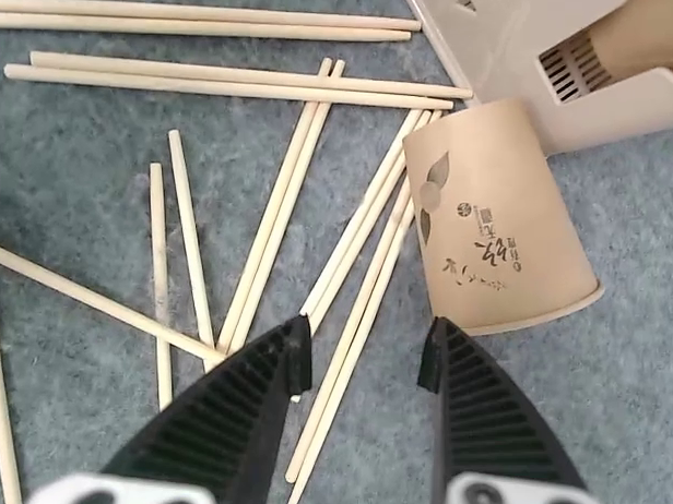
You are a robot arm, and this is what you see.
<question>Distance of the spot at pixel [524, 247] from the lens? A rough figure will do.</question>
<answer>approximately 19 cm</answer>
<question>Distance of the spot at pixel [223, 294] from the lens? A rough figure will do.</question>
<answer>approximately 23 cm</answer>
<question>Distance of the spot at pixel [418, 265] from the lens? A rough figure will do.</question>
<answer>approximately 25 cm</answer>
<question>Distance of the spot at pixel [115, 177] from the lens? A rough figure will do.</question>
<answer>approximately 21 cm</answer>
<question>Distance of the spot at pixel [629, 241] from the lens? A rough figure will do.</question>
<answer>approximately 28 cm</answer>
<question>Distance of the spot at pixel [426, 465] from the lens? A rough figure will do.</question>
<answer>approximately 25 cm</answer>
